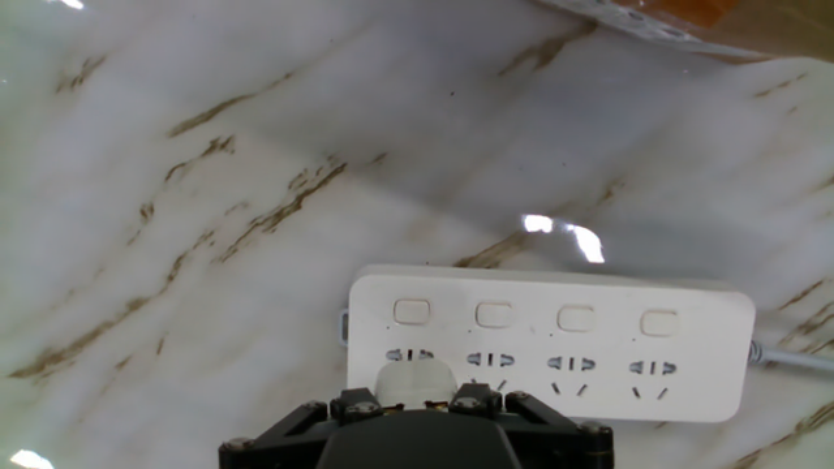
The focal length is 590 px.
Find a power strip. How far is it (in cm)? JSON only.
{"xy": [623, 347], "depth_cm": 30.6}
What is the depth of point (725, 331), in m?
0.30
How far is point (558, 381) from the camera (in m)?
0.31
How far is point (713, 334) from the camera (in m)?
0.30
